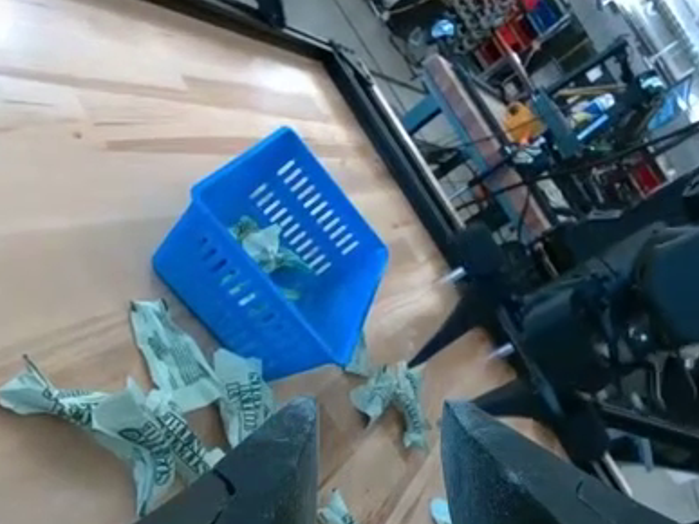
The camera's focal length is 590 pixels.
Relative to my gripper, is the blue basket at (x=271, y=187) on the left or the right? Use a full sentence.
Compared with the jaws, the blue basket at (x=271, y=187) is off to the left.

